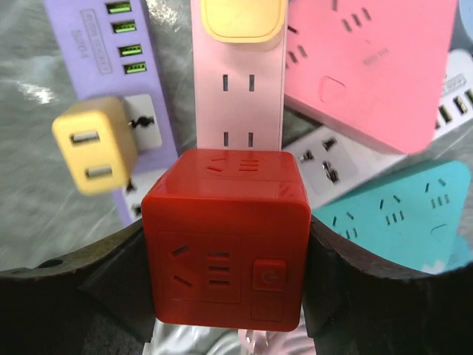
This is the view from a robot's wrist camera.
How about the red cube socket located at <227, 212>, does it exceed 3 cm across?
yes
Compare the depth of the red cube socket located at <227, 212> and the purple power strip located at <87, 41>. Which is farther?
the purple power strip
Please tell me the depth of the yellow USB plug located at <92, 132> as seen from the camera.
13.4 cm
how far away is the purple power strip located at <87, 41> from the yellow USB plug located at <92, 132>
6.0 cm
